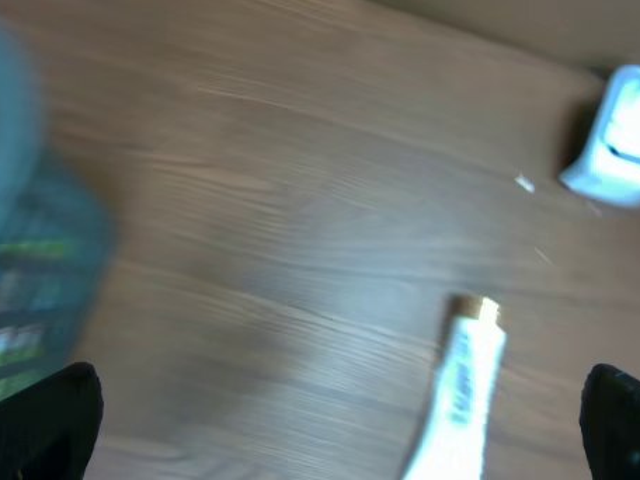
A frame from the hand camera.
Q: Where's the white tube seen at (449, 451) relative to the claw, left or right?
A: Right
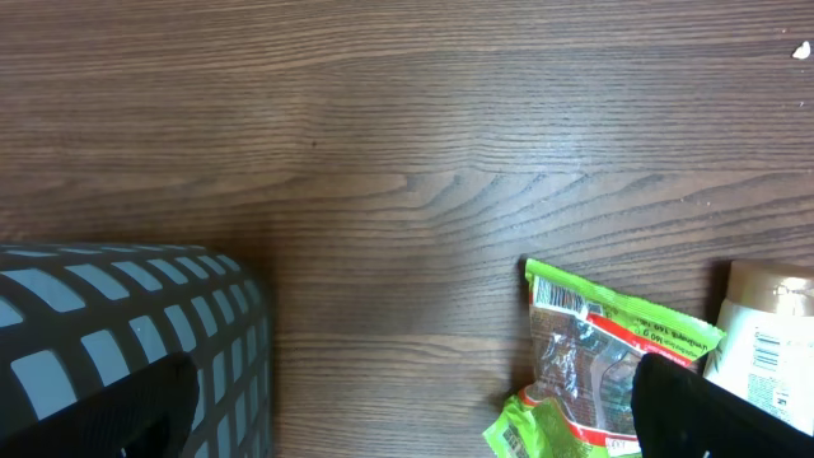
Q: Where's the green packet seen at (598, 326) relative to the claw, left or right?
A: Right
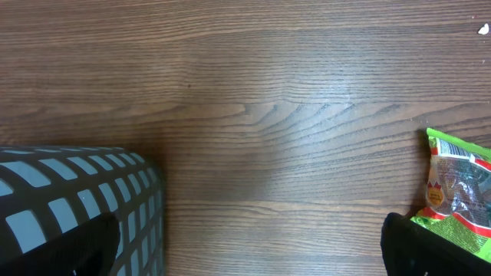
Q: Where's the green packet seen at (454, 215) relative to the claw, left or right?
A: Right
